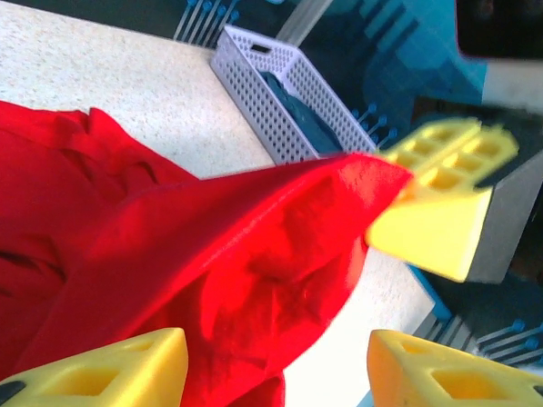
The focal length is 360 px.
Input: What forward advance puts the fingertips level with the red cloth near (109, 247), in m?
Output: 0.068 m
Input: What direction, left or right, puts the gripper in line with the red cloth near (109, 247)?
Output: Left
